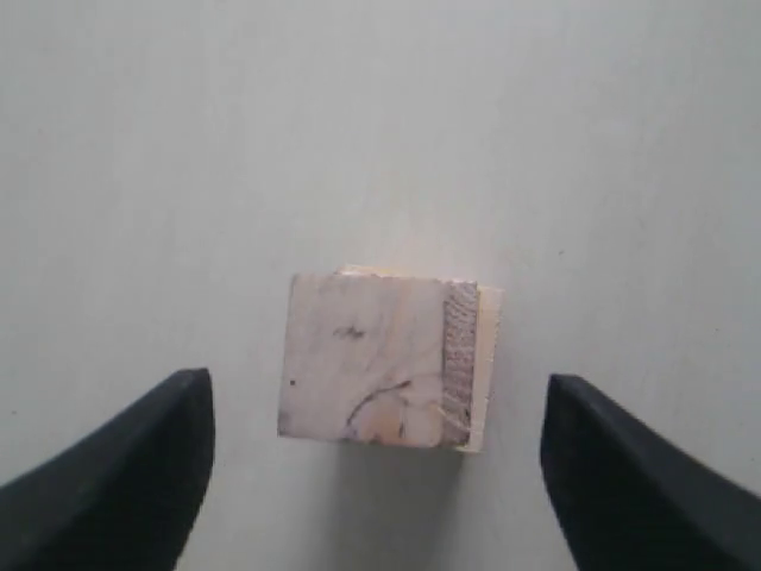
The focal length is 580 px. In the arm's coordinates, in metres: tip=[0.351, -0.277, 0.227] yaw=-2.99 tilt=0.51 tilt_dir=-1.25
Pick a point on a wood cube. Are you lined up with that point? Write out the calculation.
Wood cube: at (389, 353)
Spot straight below the gripper: (391, 407)
Offset right in the image ≈ 0.000 m
Offset up in the image ≈ 0.011 m
Image right, in the arm's axes = (cos(yaw), sin(yaw)) = (cos(-2.99), sin(-2.99)) = (-0.989, -0.151)
Image up, in the arm's axes = (-sin(yaw), cos(yaw)) = (0.151, -0.989)
Move = offset right · image right + offset up · image up = 0.000 · (-0.989, -0.151) + 0.011 · (0.151, -0.989) = (0.002, -0.011) m
Goal = tip + move = (0.351, -0.277) + (0.002, -0.011) = (0.353, -0.288) m
Distance to move = √(0.002² + (-0.011)²) = 0.011 m
Lined up (within 0.02 m)? 0.011 < 0.02, so yes
